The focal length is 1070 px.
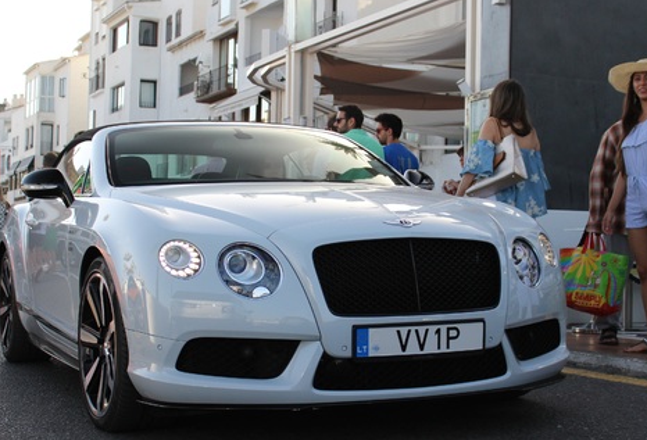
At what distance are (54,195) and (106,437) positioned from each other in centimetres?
153

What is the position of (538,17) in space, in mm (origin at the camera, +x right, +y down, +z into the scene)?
(2017, -1906, 10019)

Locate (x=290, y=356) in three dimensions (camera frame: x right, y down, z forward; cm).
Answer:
(-12, 48, 377)

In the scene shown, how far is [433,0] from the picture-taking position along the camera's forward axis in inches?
432

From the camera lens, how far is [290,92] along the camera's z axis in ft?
47.9

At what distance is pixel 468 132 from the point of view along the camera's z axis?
34.6 ft

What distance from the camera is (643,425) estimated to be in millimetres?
4328

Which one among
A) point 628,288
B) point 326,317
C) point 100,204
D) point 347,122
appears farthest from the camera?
point 347,122

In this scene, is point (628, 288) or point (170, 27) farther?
point (170, 27)

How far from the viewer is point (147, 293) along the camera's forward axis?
3848 millimetres

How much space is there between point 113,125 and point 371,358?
2.64 m

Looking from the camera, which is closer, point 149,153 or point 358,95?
point 149,153

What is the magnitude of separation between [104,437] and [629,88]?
4.18 meters

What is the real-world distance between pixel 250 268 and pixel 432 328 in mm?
690

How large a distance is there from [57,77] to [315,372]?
245ft

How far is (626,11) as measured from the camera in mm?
10600

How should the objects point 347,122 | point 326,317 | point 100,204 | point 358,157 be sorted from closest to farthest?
1. point 326,317
2. point 100,204
3. point 358,157
4. point 347,122

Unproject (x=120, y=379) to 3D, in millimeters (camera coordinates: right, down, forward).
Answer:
(-764, 599, 4000)

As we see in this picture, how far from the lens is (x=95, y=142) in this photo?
17.8ft

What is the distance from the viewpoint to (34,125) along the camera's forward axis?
7783cm

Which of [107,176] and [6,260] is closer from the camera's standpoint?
[107,176]

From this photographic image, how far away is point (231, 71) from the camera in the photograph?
42858 millimetres

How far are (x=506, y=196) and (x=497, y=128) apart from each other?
46 cm
